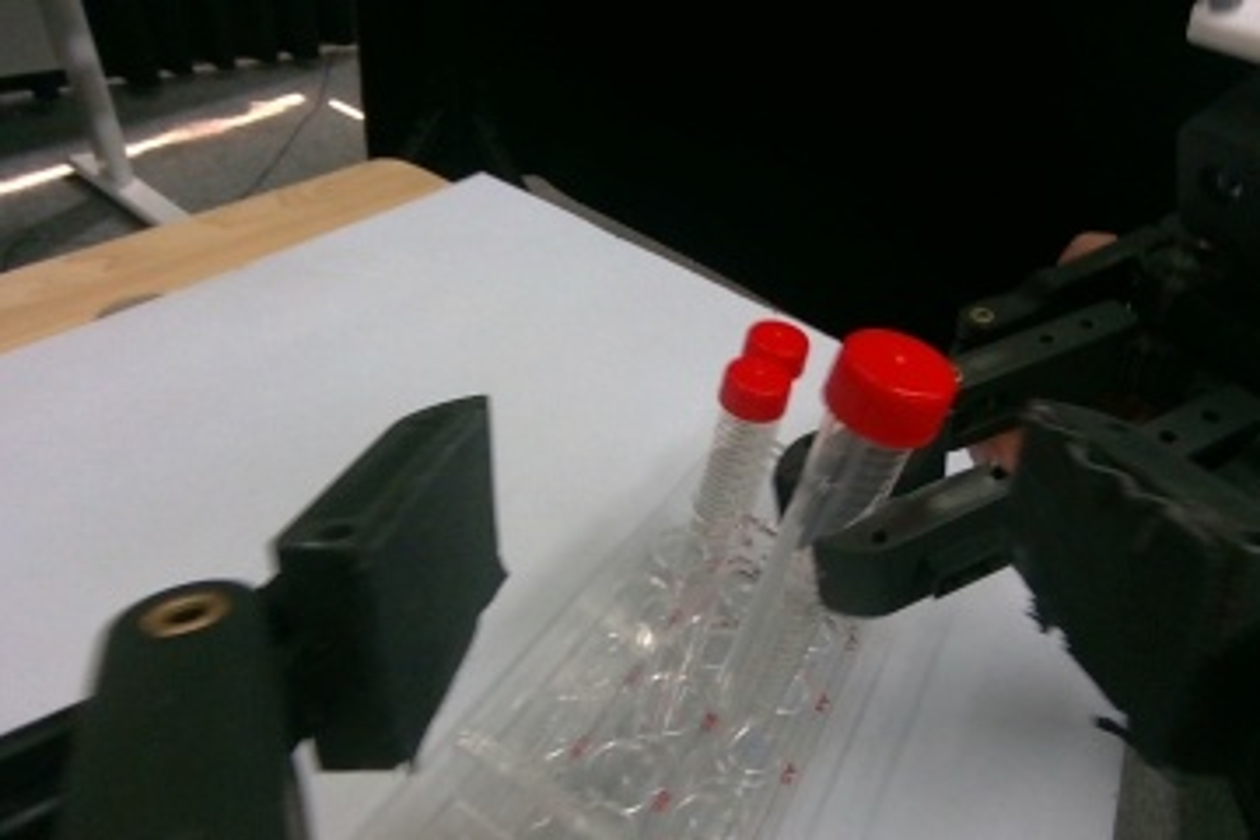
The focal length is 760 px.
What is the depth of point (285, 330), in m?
0.397
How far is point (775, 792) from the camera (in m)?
0.258
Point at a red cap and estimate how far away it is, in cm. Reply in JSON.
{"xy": [890, 383], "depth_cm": 12.4}
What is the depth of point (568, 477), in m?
0.357
